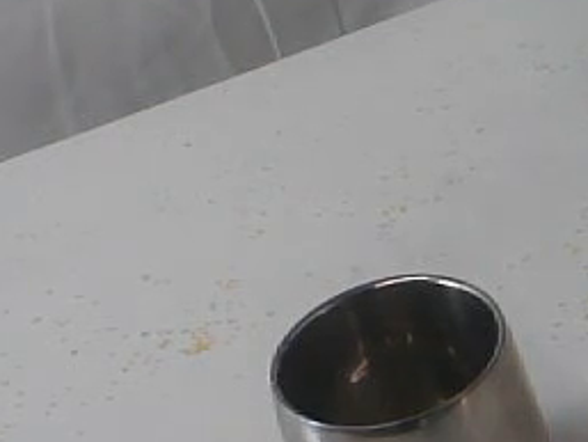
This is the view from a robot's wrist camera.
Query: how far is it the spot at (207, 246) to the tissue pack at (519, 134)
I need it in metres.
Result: I can't see the tissue pack here.
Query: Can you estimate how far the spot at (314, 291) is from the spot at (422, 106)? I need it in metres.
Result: Around 0.17 m.
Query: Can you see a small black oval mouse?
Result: No.
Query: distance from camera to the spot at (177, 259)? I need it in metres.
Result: The depth is 0.55 m.
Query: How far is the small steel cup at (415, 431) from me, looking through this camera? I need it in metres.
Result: I'd estimate 0.29 m.
